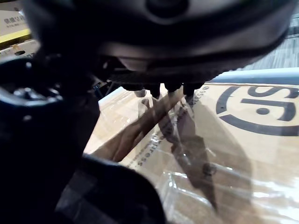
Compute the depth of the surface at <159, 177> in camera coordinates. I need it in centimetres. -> 11.0cm
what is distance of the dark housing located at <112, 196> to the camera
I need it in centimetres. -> 8.6cm
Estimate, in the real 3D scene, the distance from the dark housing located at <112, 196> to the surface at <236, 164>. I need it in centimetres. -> 8.7cm
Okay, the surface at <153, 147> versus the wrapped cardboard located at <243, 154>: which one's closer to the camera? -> The wrapped cardboard located at <243, 154>
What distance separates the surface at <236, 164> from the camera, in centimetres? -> 10.0cm
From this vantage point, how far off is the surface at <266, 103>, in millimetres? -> 125mm
